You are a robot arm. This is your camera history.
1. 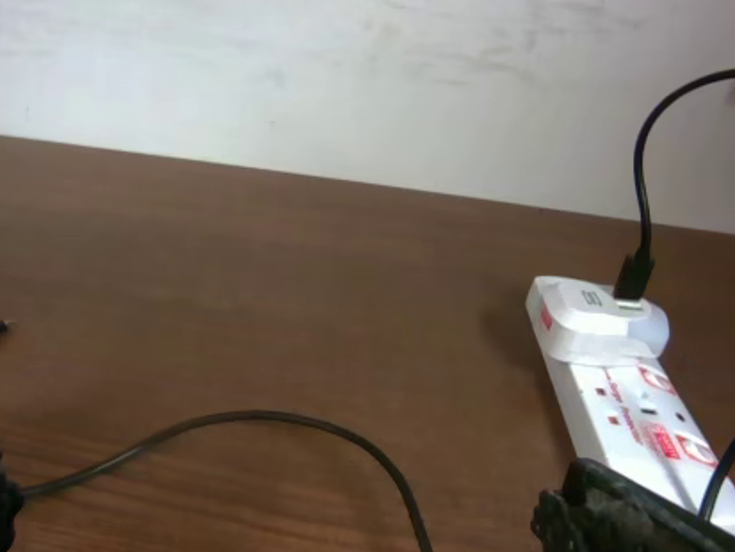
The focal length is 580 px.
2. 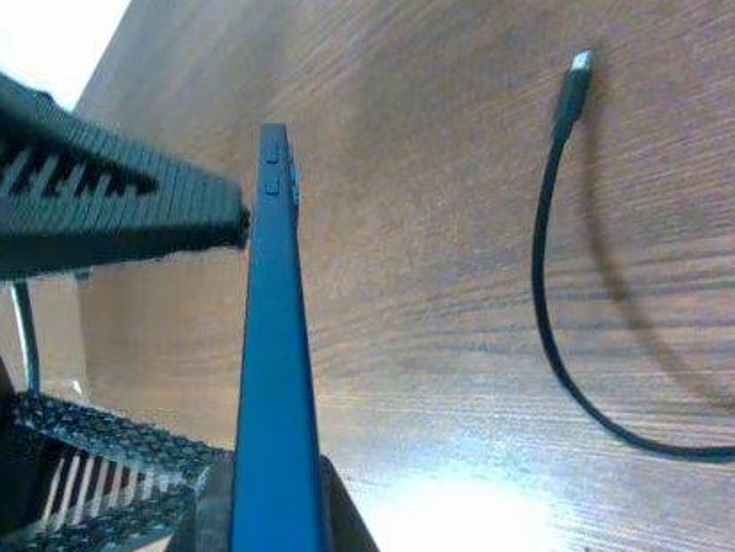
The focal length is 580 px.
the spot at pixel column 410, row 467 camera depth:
0.311 m
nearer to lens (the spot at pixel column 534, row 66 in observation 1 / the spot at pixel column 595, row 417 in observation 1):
the spot at pixel column 595, row 417 in observation 1
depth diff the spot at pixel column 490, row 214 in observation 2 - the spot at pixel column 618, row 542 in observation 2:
0.036 m
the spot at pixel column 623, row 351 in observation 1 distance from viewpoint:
0.360 m
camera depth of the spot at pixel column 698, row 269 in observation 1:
0.571 m
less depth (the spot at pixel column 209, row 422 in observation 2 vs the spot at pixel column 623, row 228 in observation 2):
the spot at pixel column 623, row 228 in observation 2
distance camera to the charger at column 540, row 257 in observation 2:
0.231 m
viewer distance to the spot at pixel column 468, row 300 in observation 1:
0.457 m
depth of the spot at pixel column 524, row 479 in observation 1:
0.315 m
